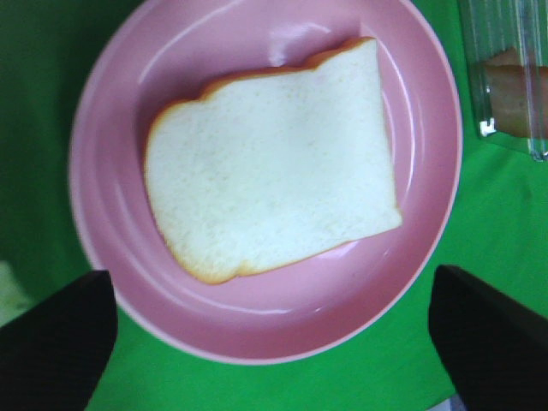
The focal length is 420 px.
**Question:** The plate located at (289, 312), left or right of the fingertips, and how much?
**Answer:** Just about 0.012 meters right.

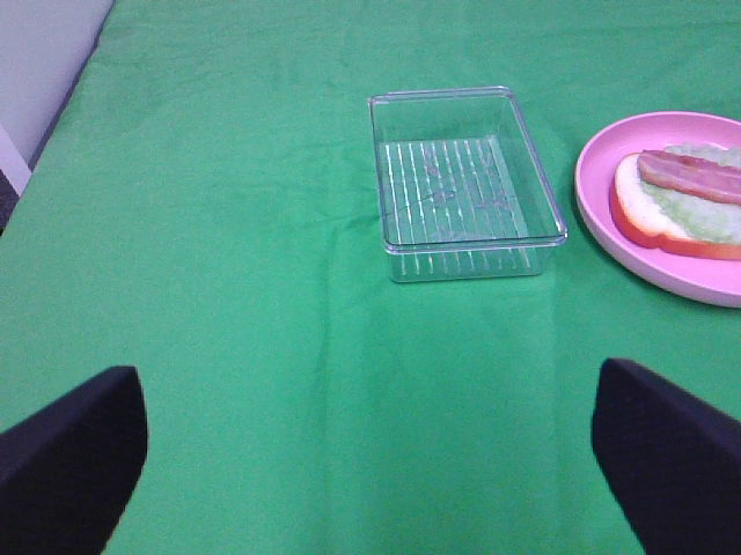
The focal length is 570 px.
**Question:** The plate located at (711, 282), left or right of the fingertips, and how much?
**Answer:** Just about 0.264 meters right.

